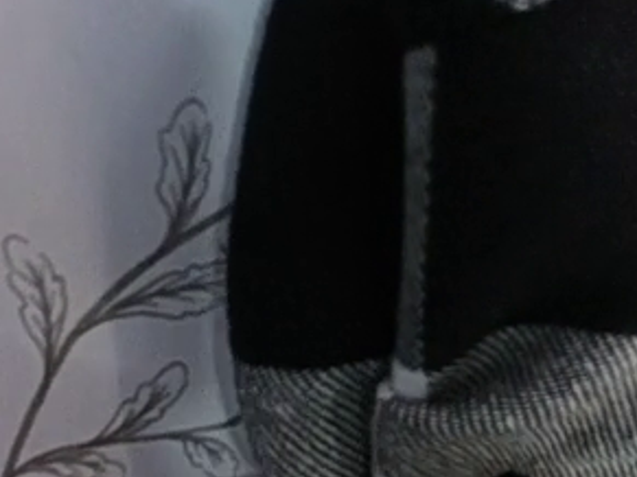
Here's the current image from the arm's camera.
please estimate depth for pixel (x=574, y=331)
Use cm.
7.6 cm
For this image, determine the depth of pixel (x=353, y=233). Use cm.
8.3 cm
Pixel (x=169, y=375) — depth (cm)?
9.2 cm
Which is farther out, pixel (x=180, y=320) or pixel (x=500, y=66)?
pixel (x=180, y=320)
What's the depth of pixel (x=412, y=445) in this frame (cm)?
8.1 cm
